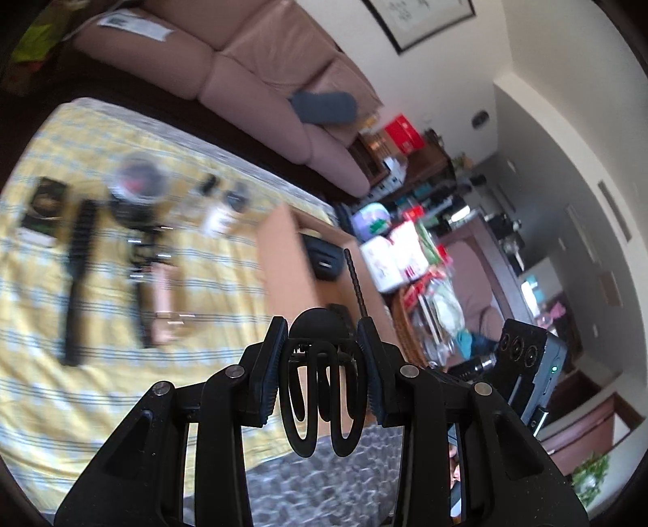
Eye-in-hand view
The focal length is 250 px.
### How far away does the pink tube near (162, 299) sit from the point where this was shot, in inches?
9.3 in or so.

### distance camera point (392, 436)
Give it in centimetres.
I'd estimate 43.8 cm.

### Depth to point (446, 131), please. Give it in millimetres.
Approximately 2482 mm.

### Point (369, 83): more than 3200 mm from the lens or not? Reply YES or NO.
NO

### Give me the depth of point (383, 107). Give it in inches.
Depth: 77.3 in.

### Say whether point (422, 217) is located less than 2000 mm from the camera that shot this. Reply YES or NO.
YES

